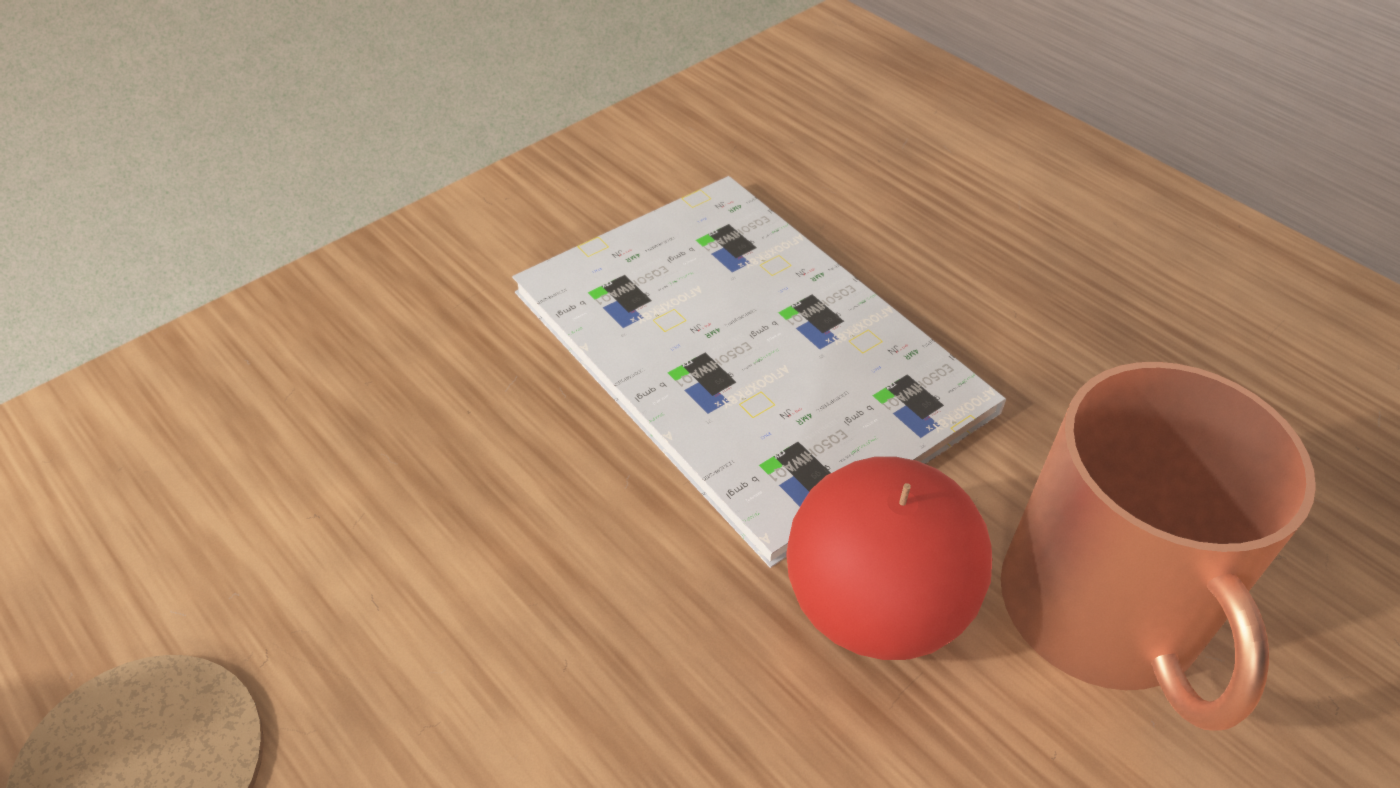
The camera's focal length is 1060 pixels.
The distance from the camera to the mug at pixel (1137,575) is fourteen inches.
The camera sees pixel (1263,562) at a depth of fourteen inches.
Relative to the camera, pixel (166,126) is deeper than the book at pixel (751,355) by sixty-seven inches.
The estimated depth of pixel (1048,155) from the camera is twenty-six inches.
